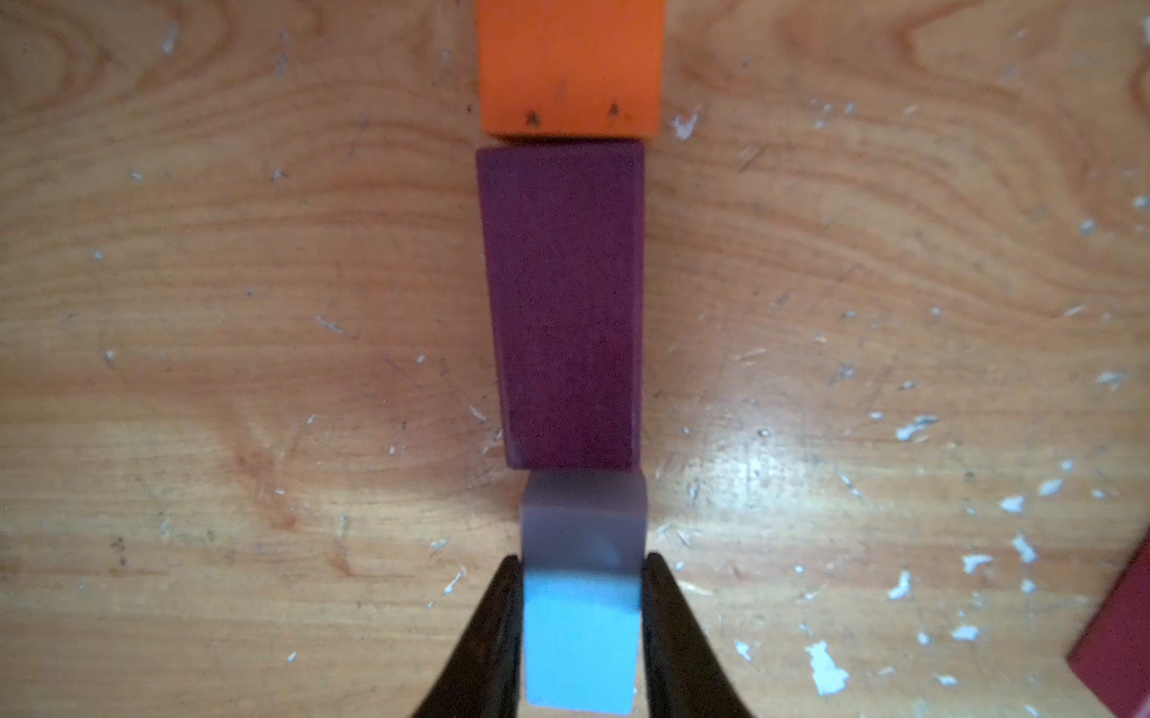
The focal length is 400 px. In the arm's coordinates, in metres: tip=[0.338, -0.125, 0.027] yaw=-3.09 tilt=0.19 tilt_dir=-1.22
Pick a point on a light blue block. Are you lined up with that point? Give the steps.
Light blue block: at (581, 607)
Spot straight below the gripper: (582, 574)
Gap right in the image ≈ 0.000 m
Gap up in the image ≈ 0.000 m
Image right, in the arm's axes = (cos(yaw), sin(yaw)) = (cos(-3.09), sin(-3.09)) = (-0.999, -0.052)
Image up, in the arm's axes = (-sin(yaw), cos(yaw)) = (0.052, -0.999)
Move = gap right × image right + gap up × image up = 0.000 × (-0.999, -0.052) + 0.000 × (0.052, -0.999) = (0.000, 0.000) m
Target = tip + move = (0.338, -0.125) + (0.000, 0.000) = (0.338, -0.125) m
Distance to move = √(0.000² + 0.000²) = 0.000 m
Lined up (within 0.02 m)? 0.000 < 0.02, so yes
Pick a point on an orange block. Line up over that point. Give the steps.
Orange block: at (569, 55)
Spot straight below the gripper: (582, 574)
Gap right in the image ≈ -0.001 m
Gap up in the image ≈ 0.099 m
Image right, in the arm's axes = (cos(yaw), sin(yaw)) = (cos(-3.09), sin(-3.09)) = (-0.999, -0.052)
Image up, in the arm's axes = (-sin(yaw), cos(yaw)) = (0.052, -0.999)
Move = gap right × image right + gap up × image up = -0.001 × (-0.999, -0.052) + 0.099 × (0.052, -0.999) = (0.006, -0.099) m
Target = tip + move = (0.338, -0.125) + (0.006, -0.099) = (0.344, -0.224) m
Distance to move = √(0.006² + (-0.099)²) = 0.099 m
Lined up before moving (within 0.02 m)? 0.099 ≥ 0.02, so no
